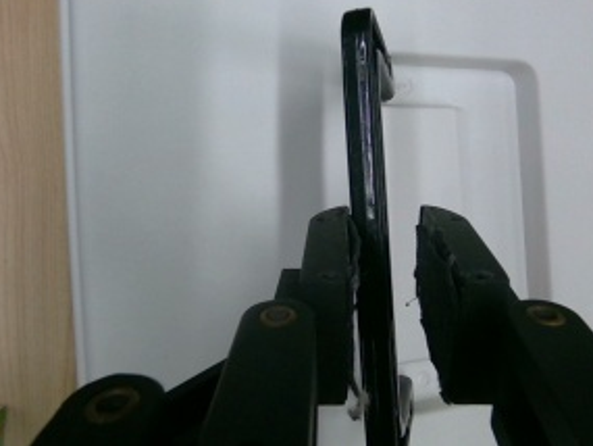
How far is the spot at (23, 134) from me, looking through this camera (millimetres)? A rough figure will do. 256 millimeters
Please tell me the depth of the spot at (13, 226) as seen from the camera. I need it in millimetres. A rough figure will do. 255 millimeters
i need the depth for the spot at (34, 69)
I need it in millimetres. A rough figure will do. 258 millimeters
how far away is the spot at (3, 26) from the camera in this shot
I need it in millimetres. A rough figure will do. 256 millimeters
